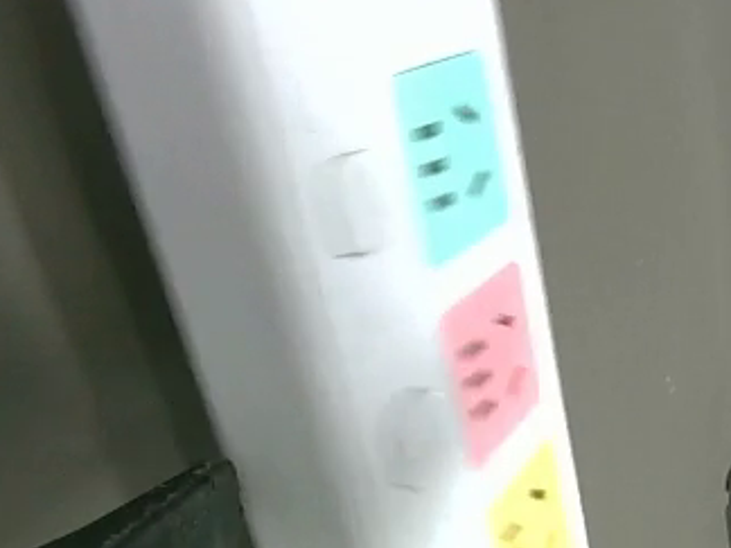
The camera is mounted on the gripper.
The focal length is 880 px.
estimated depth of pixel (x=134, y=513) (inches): 4.7
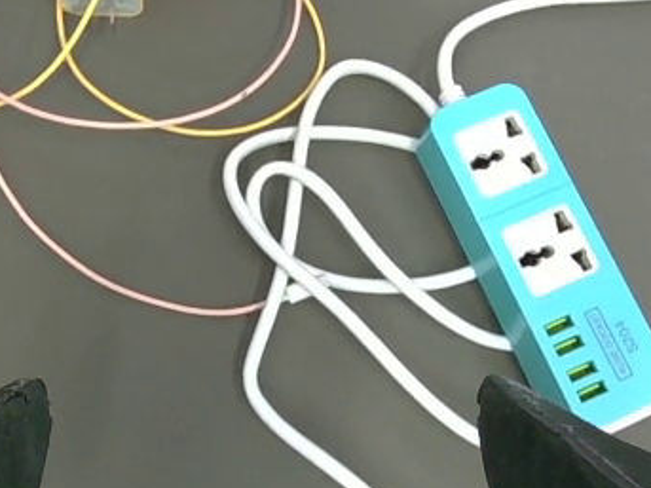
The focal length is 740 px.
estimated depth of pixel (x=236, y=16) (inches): 15.8
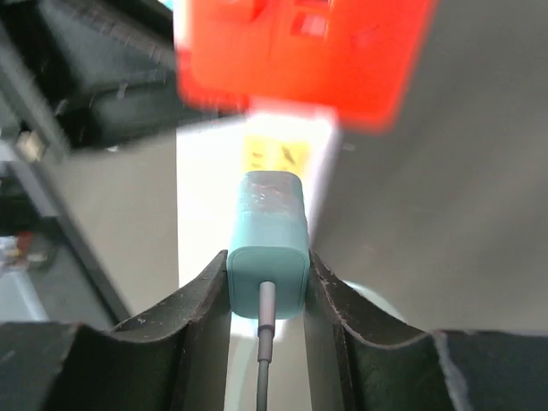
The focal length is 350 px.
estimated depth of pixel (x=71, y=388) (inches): 1.2
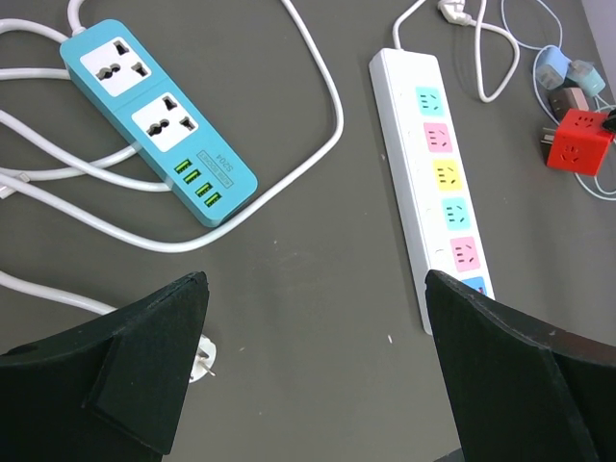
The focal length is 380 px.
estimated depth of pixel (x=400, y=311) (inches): 14.4
